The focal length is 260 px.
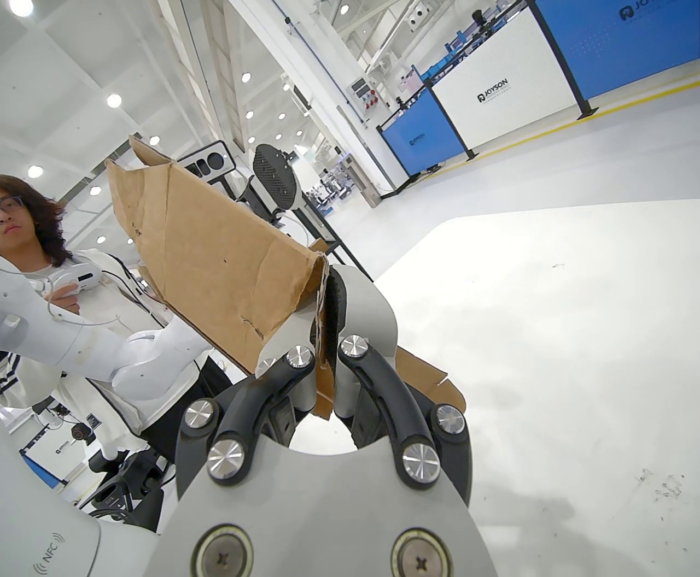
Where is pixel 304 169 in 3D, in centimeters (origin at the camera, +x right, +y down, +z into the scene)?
(-61.4, -226.6, 538.2)

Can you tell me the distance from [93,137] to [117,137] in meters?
0.371

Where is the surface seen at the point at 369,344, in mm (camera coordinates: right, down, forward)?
(12, 23, 92)

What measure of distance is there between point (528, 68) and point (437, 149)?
4.687 ft

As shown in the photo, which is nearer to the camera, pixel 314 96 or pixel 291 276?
pixel 291 276

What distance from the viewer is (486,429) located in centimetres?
24.0

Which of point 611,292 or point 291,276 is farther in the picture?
point 611,292

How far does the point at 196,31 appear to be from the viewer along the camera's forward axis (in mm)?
3319

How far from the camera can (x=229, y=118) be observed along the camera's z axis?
16.645 ft

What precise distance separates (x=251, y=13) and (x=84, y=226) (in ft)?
13.934

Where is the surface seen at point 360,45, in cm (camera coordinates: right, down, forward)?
(50.5, -441.9, 471.6)

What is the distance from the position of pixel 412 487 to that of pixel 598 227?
17.67 inches

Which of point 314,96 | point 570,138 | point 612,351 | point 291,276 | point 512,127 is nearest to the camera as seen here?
point 291,276

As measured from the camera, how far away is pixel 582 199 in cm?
142.6

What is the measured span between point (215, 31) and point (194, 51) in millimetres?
497

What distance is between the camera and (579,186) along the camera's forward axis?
4.980 ft

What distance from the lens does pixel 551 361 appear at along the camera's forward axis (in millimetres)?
244

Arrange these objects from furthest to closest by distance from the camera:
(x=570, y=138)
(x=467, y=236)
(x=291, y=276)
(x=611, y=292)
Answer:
(x=570, y=138), (x=467, y=236), (x=611, y=292), (x=291, y=276)

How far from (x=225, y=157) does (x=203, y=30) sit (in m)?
4.814

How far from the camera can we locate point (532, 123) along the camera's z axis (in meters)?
2.680

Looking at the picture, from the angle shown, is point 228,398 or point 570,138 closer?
point 228,398

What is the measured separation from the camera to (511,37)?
216.4cm

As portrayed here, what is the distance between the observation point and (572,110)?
7.561 ft
